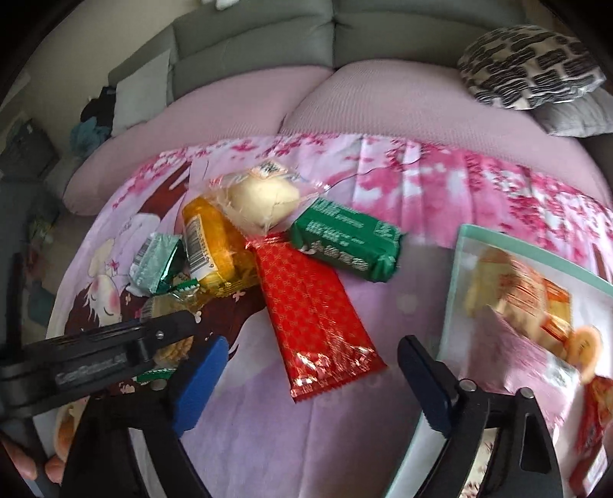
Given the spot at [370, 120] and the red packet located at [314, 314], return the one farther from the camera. The spot at [370, 120] is further.
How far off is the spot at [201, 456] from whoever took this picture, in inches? 4.7 inches.
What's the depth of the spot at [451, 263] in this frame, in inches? Around 6.1 inches.
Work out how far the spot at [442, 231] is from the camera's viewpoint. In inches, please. Looks like 6.7 inches.
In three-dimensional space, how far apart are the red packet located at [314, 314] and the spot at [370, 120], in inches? That's roughly 11.5 inches.
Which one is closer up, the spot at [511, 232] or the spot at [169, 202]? Looks like the spot at [511, 232].
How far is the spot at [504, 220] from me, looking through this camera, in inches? The camera is 6.4 inches from the spot at [504, 220].
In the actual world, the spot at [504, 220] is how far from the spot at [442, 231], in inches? Around 3.0 inches, point to point.
